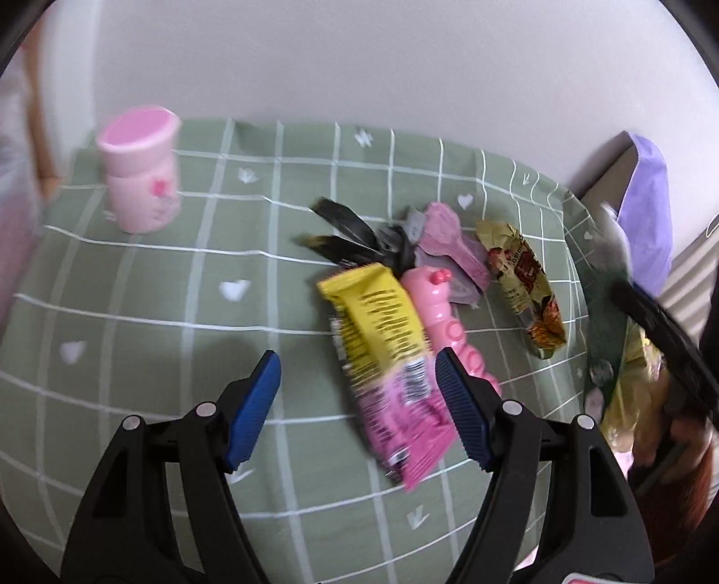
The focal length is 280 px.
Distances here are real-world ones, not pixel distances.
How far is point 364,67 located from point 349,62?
13mm

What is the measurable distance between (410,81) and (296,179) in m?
0.129

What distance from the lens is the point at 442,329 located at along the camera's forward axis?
16.8 cm

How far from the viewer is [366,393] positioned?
0.133m

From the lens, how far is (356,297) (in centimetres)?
14.8

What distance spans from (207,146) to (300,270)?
5.40 inches

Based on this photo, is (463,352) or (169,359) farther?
(463,352)

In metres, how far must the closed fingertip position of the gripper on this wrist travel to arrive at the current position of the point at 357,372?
0.013

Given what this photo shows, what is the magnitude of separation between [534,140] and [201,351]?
36.5 centimetres

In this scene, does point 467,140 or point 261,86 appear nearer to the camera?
point 261,86

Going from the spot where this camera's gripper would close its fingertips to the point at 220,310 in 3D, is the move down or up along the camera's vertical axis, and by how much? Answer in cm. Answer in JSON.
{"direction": "up", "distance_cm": 2.2}

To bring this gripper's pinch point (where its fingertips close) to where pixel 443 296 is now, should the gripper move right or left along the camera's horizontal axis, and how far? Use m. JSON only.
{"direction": "right", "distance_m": 0.057}

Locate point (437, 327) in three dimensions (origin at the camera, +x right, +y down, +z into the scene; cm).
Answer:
(5.2, 2.5, 16.9)

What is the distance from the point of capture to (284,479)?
0.110 meters

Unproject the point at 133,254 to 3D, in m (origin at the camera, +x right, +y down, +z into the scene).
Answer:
(-0.135, -0.021, 0.127)

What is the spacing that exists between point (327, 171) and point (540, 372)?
0.288m

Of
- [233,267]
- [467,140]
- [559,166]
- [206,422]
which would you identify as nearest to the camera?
[206,422]

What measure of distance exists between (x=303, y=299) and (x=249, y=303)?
1.31 inches

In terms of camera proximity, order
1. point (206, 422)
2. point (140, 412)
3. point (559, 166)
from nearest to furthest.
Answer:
point (206, 422), point (140, 412), point (559, 166)

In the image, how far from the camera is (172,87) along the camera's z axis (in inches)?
5.53

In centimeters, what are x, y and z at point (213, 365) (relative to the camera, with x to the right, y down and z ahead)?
(-7.3, 3.9, 12.4)

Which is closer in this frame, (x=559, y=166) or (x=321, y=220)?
(x=321, y=220)

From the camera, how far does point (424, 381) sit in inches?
5.83

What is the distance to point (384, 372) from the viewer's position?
0.445ft

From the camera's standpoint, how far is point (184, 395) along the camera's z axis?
10.9cm

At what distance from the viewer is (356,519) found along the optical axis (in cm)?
11.1

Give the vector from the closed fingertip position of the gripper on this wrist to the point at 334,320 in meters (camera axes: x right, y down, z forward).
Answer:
(-0.012, -0.016, 0.028)
